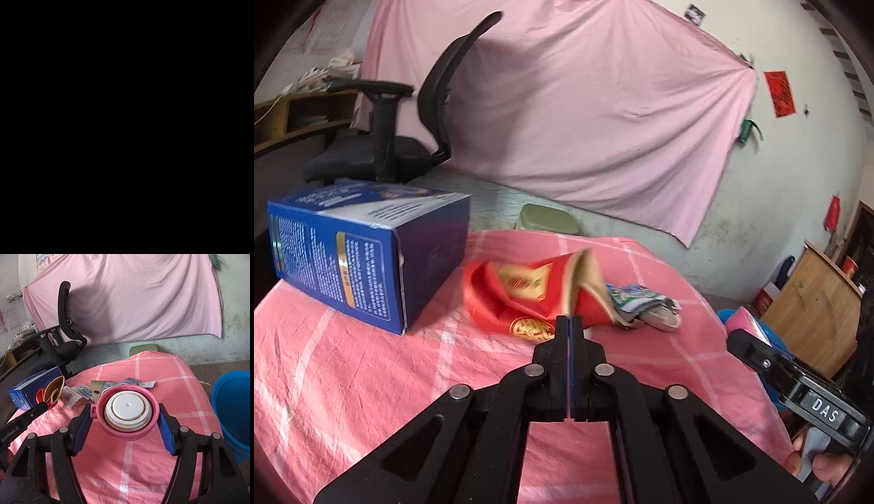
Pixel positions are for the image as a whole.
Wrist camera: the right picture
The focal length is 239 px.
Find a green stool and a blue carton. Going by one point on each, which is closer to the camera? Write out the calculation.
Green stool: pixel (546, 220), depth: about 90.3 cm
Blue carton: pixel (366, 249), depth: about 9.8 cm
Depths: 9.8 < 90.3
Answer: blue carton
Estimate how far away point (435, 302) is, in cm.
16.4
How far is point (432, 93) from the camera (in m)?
0.430
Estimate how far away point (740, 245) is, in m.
1.305
